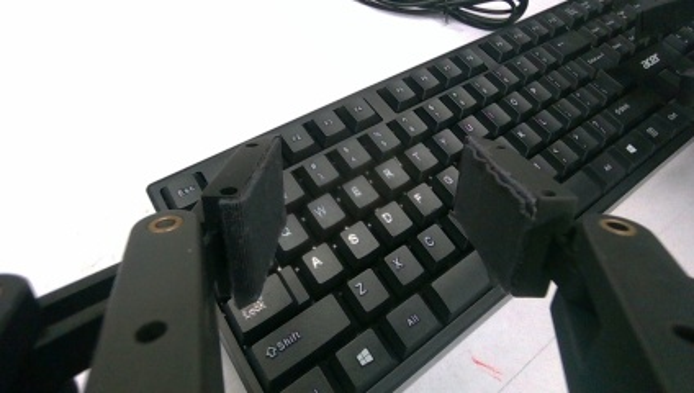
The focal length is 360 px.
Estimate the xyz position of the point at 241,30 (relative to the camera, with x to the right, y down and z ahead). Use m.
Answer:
(-0.072, -0.114, 0.242)

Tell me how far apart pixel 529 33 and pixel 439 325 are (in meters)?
0.208

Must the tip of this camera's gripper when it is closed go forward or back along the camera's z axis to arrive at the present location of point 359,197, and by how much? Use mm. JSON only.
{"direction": "forward", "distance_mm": 54}

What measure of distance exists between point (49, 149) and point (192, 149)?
70 mm

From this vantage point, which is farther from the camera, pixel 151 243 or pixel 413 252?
pixel 413 252

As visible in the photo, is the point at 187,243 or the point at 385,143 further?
the point at 385,143

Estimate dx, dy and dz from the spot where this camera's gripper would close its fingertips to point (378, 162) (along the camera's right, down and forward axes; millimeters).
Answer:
(11, -12, 69)

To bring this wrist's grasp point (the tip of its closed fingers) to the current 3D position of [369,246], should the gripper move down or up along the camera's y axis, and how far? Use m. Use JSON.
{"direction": "down", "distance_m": 0.026}

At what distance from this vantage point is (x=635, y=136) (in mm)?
204

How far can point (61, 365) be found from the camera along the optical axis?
2.47 inches

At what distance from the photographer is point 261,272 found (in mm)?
89

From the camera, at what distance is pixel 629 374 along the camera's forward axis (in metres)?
0.052

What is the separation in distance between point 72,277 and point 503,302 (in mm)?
192

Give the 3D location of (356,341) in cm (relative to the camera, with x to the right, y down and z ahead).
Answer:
(0.3, 5.4, 13.3)

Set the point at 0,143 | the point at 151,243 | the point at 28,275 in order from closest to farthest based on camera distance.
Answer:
the point at 151,243 → the point at 28,275 → the point at 0,143

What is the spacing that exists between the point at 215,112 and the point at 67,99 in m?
0.081

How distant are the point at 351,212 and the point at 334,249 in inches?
0.79

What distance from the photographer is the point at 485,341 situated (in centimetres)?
15.6

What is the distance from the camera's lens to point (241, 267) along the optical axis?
81 millimetres

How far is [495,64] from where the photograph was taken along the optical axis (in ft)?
0.731

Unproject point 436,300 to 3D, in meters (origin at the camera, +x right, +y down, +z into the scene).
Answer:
(0.037, 0.043, 0.146)

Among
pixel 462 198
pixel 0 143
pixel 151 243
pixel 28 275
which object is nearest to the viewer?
pixel 151 243

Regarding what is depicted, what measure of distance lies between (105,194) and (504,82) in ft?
0.737

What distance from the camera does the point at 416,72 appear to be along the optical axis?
0.207m

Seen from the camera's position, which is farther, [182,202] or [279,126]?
[279,126]

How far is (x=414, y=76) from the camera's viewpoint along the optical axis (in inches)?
8.06

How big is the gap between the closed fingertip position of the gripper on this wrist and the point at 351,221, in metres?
0.056
